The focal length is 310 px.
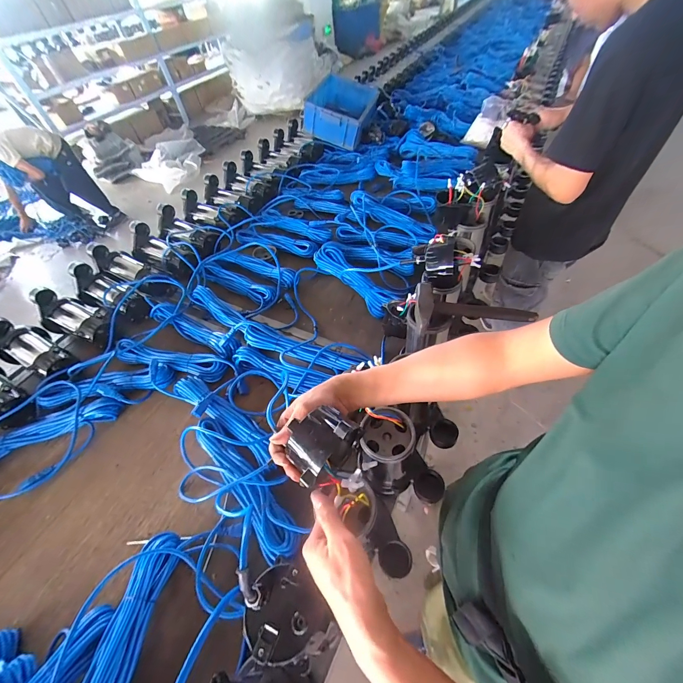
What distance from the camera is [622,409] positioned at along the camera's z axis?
0.28 metres

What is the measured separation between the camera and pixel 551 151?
2.581ft

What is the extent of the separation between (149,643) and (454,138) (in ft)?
7.24

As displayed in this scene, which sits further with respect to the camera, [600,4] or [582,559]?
[600,4]

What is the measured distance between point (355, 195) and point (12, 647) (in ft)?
4.79

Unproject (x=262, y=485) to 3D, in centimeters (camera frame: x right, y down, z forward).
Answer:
(-15.6, 28.4, 61.8)

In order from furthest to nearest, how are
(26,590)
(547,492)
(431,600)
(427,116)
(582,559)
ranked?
(427,116)
(26,590)
(431,600)
(547,492)
(582,559)

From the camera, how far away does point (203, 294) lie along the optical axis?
3.291ft

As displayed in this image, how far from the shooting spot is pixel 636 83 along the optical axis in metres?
0.66

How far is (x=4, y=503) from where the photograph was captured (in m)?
0.71

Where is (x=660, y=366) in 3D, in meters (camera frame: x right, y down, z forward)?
(0.251, 0.020, 0.246)

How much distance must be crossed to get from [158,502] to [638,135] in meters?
1.37

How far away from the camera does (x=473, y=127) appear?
1661 mm

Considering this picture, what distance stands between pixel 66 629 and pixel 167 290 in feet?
2.90

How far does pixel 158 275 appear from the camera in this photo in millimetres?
1040

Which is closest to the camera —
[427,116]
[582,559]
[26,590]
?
[582,559]

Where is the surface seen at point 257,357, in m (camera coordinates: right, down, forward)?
(-0.221, 0.043, 0.818)

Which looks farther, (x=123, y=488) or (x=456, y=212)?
(x=456, y=212)

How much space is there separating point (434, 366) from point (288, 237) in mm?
939

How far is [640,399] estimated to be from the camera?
0.26 metres

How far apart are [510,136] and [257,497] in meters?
1.29

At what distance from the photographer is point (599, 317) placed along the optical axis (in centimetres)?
30.8

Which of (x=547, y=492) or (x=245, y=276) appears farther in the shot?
(x=245, y=276)
